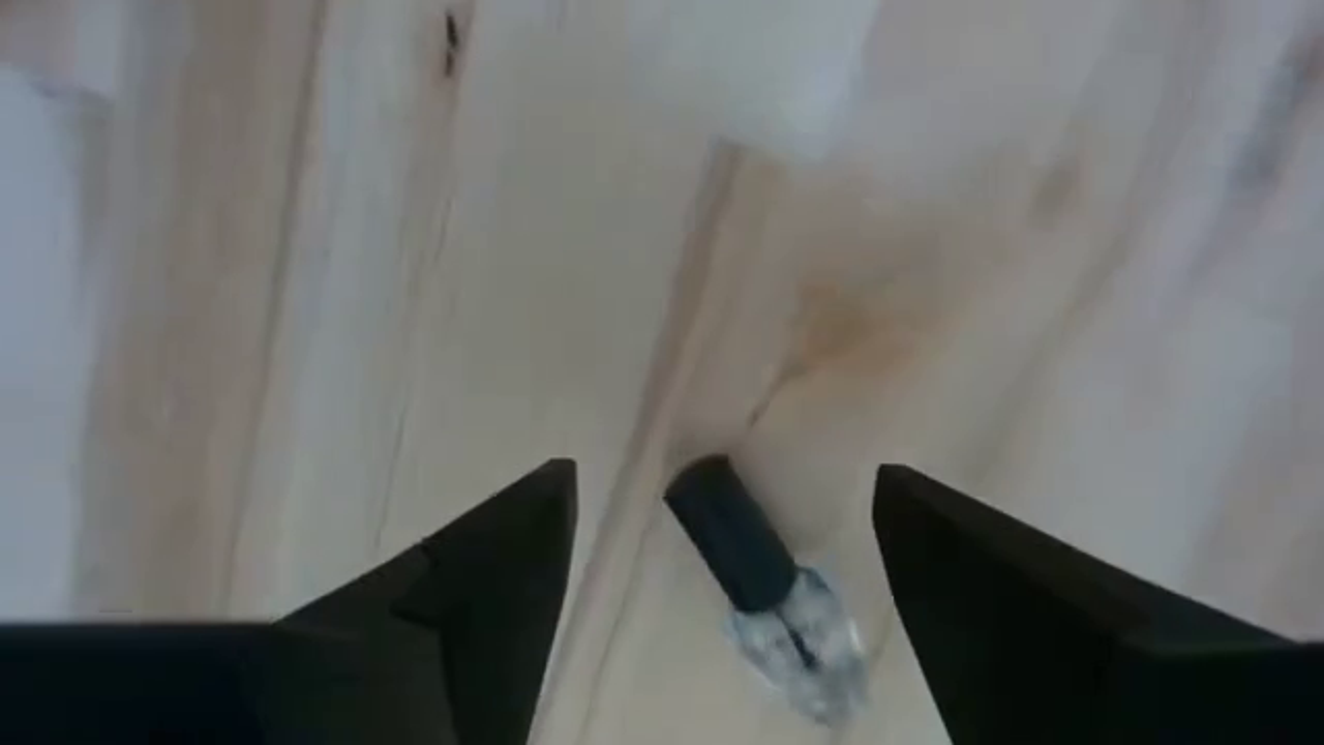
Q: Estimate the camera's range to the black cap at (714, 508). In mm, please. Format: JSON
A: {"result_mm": 139}
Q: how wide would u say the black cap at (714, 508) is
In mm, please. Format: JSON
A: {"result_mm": 16}
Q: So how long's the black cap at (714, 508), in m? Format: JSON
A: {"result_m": 0.035}
